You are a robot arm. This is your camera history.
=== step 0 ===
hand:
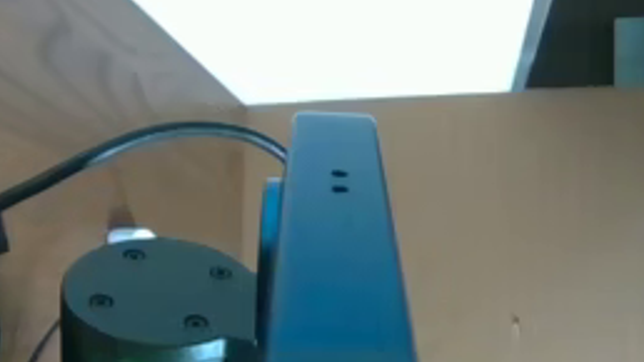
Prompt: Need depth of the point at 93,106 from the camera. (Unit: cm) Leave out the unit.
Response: 66.6

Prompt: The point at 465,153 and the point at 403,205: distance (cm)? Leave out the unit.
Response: 10.3

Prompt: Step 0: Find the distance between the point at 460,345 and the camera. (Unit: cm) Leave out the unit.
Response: 102.7

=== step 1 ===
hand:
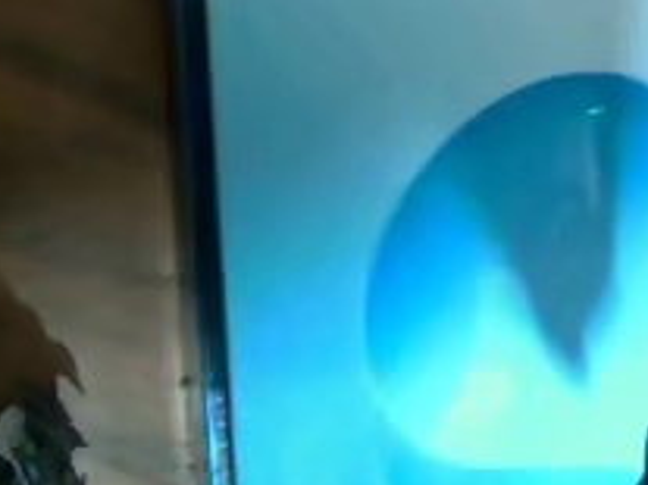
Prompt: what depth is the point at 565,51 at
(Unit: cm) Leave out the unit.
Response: 9.6

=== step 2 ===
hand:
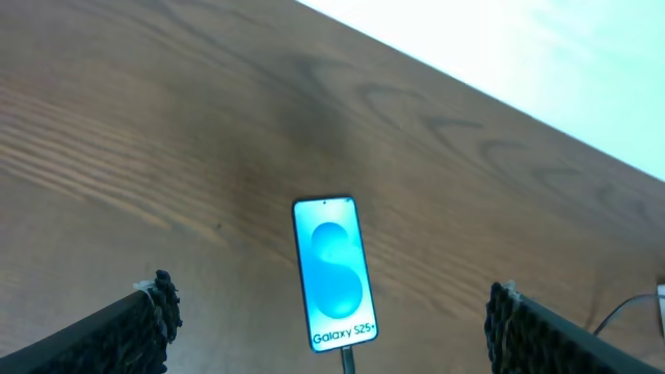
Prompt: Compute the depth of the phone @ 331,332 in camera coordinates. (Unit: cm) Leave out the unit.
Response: 34.3

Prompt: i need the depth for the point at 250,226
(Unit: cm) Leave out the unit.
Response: 35.8

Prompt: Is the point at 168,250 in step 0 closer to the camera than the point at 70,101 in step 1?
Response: No

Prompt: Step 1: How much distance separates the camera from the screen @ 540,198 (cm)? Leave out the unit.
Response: 10.3

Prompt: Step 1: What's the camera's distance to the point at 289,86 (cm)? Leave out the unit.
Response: 8.8

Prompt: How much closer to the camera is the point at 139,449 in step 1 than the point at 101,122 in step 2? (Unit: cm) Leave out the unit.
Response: 23.6

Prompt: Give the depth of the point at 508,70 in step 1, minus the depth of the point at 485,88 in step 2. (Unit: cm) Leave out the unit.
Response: -44.1

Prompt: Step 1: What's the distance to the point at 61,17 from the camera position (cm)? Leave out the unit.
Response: 8.4

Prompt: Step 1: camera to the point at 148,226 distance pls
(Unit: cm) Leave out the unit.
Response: 9.5

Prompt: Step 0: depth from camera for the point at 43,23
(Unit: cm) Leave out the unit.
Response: 58.7

